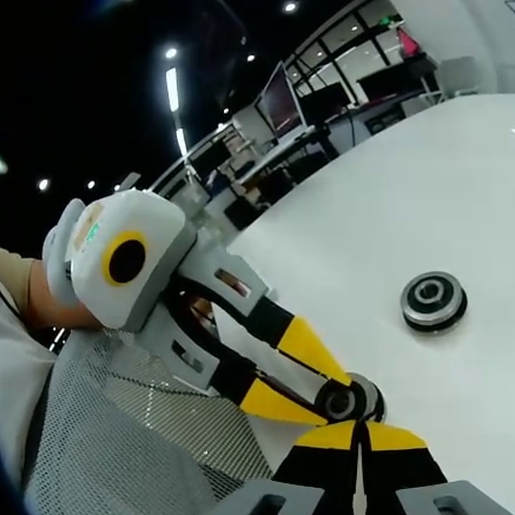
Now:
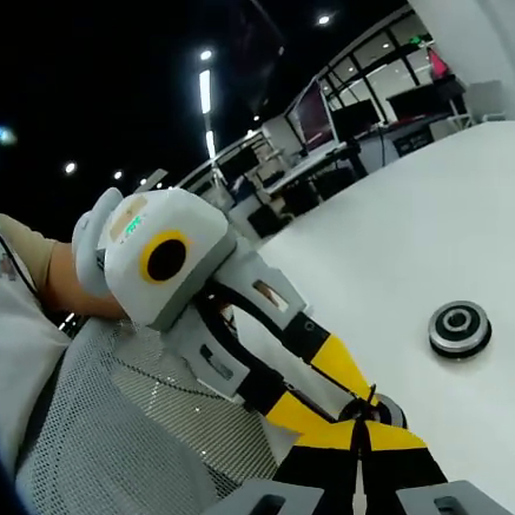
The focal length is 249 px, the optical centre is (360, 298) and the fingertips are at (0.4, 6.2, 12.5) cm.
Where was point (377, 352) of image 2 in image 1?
[350, 330]
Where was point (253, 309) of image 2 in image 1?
[219, 299]
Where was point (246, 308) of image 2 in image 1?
[213, 299]
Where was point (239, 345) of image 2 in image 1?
[213, 338]
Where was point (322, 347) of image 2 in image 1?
[287, 329]
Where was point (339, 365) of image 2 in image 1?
[307, 347]
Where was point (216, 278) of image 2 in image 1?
[180, 273]
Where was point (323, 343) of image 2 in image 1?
[288, 326]
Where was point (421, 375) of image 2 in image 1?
[396, 350]
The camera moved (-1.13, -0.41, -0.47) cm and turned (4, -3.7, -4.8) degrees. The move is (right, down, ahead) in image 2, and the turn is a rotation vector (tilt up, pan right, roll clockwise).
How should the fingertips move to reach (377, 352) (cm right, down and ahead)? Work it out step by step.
In image 1: (350, 330)
Lens distortion: too large to triangulate
Depth ≈ 19.2 cm
Right of the camera ≈ 1.4 cm
Down from the camera ≈ 4.3 cm
From the fingertips = (right, down, depth) - fingertips = (1.4, 4.3, 19.2) - (0.4, 6.2, 12.5) = (1.0, -1.9, 6.7) cm
Would the fingertips close on that exact spot? no
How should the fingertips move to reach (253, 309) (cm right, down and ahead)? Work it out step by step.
In image 1: (219, 299)
Lens distortion: too large to triangulate
Depth ≈ 13.6 cm
Right of the camera ≈ -6.2 cm
Down from the camera ≈ 0.7 cm
From the fingertips = (right, down, depth) - fingertips = (-6.2, 0.7, 13.6) - (0.4, 6.2, 12.5) = (-6.6, -5.5, 1.1) cm
Would the fingertips close on that exact spot? no
